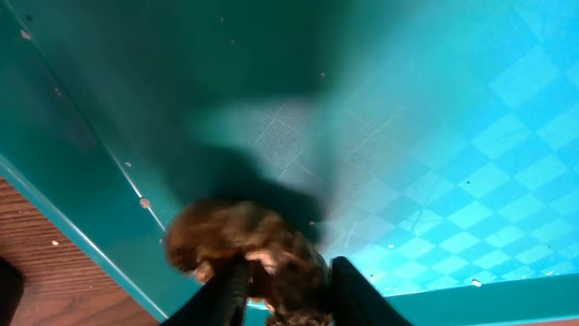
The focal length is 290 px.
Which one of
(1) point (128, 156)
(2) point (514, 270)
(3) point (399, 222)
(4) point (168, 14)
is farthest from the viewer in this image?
(2) point (514, 270)

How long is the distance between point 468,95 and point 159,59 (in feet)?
0.249

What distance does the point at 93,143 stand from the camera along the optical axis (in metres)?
0.079

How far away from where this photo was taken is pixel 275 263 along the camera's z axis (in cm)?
8.6

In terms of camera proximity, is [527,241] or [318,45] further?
[527,241]

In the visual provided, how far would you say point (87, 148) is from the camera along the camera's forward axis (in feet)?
0.256

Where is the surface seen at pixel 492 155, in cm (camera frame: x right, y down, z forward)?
(6.1, -0.3, 8.8)

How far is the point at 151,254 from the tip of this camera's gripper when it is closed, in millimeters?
49

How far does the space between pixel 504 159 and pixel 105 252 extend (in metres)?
0.124

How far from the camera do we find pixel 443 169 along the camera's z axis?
91 millimetres

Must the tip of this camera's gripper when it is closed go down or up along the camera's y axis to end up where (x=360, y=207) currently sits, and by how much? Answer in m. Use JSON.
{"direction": "up", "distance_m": 0.019}

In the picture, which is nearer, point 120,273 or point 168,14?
point 168,14

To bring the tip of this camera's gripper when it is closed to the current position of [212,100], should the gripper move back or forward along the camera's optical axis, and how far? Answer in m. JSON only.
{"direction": "back", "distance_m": 0.022}

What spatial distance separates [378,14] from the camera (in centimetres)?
6.1

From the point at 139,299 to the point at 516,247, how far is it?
0.150 meters

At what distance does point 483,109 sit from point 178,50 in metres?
0.078

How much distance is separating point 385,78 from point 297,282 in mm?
62

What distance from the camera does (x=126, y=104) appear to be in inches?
2.87

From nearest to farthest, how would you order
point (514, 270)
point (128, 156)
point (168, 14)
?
point (168, 14) < point (128, 156) < point (514, 270)

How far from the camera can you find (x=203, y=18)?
61 mm

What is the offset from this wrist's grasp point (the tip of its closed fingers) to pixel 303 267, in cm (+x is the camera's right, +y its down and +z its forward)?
(0.5, -0.2, -0.7)

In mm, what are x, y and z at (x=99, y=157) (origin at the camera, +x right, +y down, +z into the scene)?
(-53, -2, 81)

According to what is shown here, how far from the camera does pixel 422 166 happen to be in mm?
90

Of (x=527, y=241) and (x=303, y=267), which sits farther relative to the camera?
(x=527, y=241)

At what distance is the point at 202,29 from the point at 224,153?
1.32 inches

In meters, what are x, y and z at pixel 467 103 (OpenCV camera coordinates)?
(0.046, -0.016, 0.076)

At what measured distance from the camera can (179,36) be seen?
63 mm
